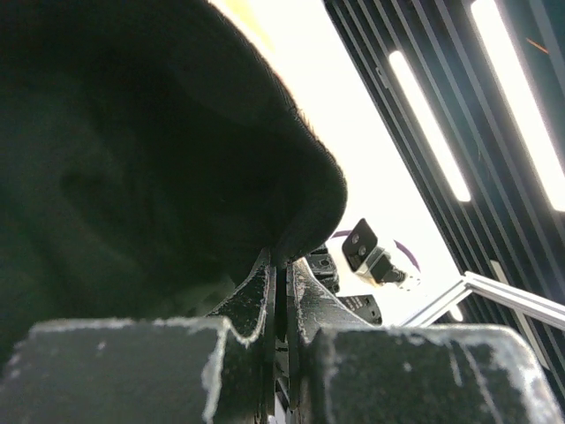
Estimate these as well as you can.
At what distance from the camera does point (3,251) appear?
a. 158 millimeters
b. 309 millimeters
a. 158 millimeters
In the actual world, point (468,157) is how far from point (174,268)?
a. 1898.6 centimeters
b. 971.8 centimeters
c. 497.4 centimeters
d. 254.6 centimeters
d. 254.6 centimeters
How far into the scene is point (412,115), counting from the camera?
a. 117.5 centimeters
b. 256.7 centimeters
b. 256.7 centimeters
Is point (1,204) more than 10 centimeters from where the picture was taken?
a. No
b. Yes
b. Yes
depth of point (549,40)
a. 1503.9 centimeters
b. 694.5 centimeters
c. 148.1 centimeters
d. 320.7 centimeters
c. 148.1 centimeters
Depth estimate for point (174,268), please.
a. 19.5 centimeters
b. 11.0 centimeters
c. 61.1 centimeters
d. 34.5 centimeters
a. 19.5 centimeters
